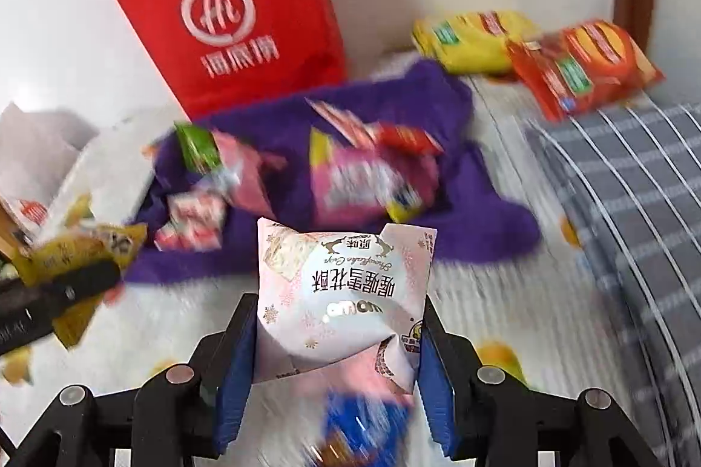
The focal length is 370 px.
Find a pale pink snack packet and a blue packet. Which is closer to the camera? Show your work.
Pale pink snack packet: at (341, 293), depth ≈ 9.3 cm
Blue packet: at (359, 444), depth ≈ 18.4 cm
Compare the depths: 9.3 < 18.4
Answer: pale pink snack packet
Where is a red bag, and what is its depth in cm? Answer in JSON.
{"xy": [583, 63], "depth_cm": 31.4}
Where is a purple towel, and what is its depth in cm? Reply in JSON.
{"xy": [480, 215], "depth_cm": 24.8}
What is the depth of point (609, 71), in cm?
30.8
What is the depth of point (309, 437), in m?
0.21
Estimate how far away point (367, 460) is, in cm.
17.9
